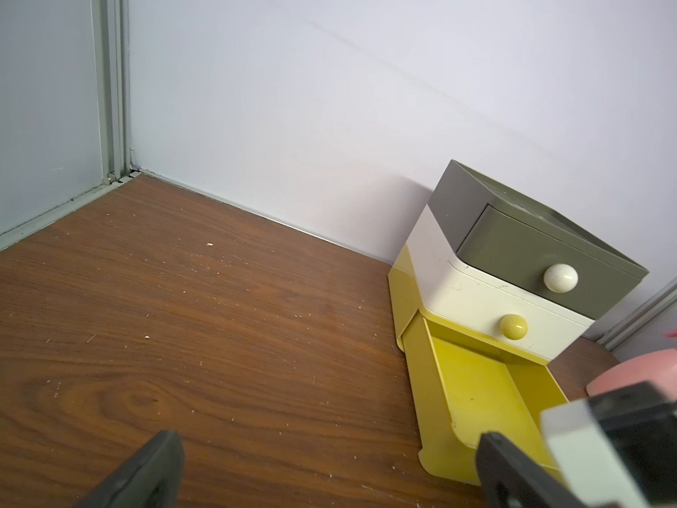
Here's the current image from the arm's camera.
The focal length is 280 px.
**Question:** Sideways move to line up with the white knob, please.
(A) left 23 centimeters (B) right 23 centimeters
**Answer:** (B) right 23 centimeters

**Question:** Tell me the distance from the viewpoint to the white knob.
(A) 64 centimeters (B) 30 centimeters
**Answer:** (B) 30 centimeters

